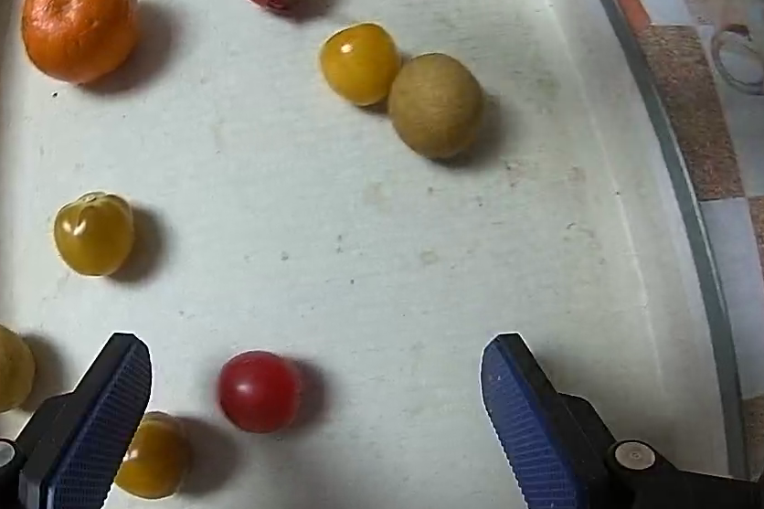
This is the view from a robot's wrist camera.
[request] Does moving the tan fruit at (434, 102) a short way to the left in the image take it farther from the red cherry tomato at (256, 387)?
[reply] no
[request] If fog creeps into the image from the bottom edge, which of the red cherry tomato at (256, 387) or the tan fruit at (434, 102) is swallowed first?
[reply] the red cherry tomato
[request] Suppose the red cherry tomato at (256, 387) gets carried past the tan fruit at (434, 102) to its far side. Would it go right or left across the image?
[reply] right
